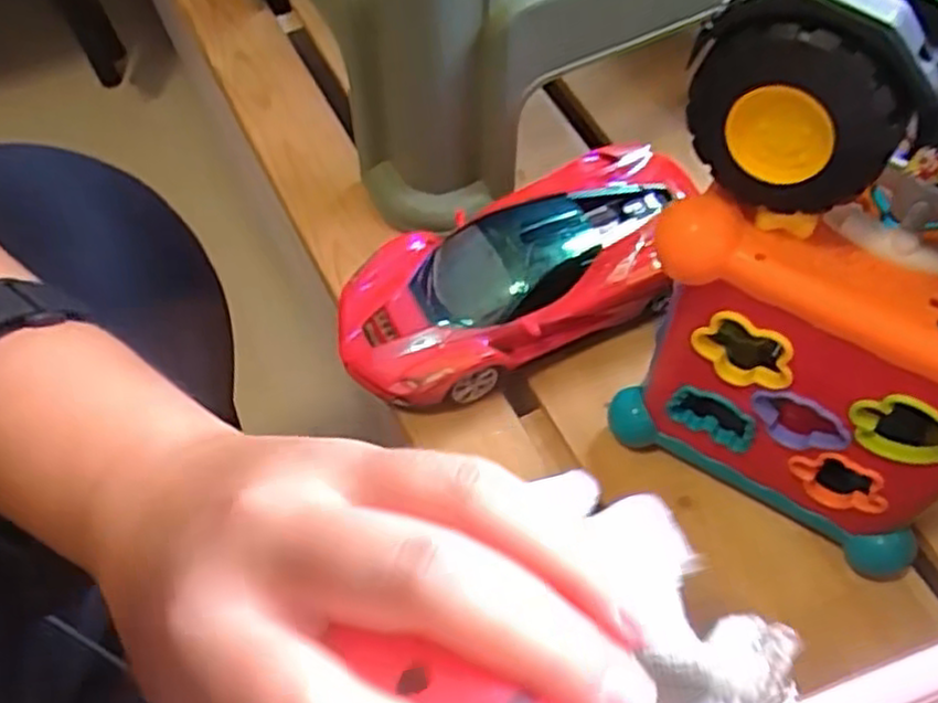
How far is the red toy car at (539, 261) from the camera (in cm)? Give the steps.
Opposite edges: (337, 347), (695, 190)
True size ≈ 27.0 cm
Apparent size = sqrt((695 - 337)^2 + (347 - 190)^2) = 391 px
Focal length ≈ 790 px
Depth = focal length * true size / apparent size = 790 * 27.0 / 391 = 54.6 cm
